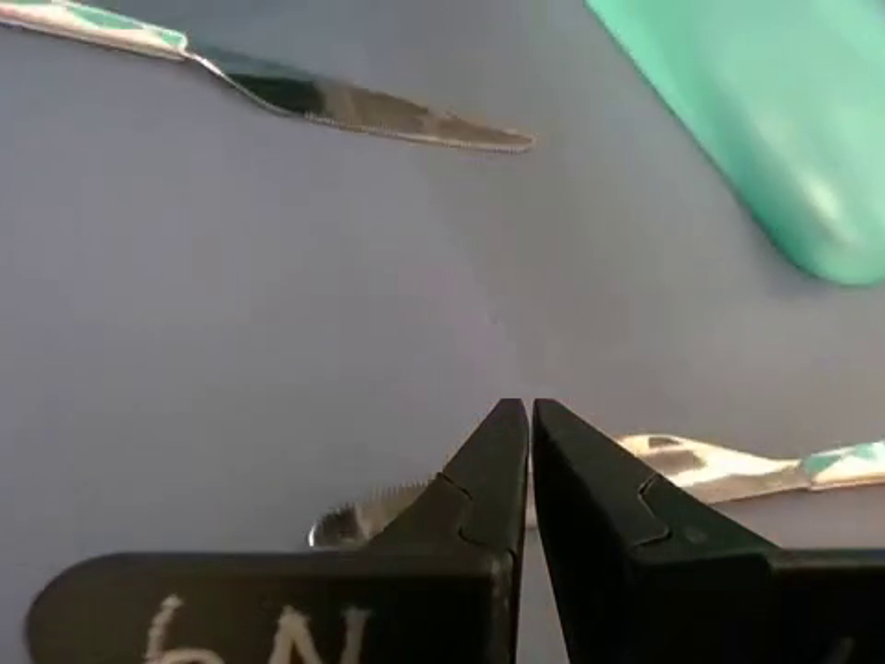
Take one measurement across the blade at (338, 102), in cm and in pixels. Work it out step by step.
Real size ~ 10.2 cm
Opposite edges: (211, 71), (524, 149)
Apparent size = sqrt((524 - 211)**2 + (149 - 71)**2) = 323 px
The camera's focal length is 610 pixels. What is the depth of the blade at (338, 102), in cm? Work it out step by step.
Depth = focal length * real size / apparent size = 610 * 10.2 / 323 = 19.3 cm
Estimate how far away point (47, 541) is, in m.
0.110
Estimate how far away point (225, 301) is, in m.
0.146
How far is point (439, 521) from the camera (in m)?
0.065
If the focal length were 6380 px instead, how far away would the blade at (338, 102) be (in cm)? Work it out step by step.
Depth = focal length * real size / apparent size = 6380 * 10.2 / 323 = 201.5 cm
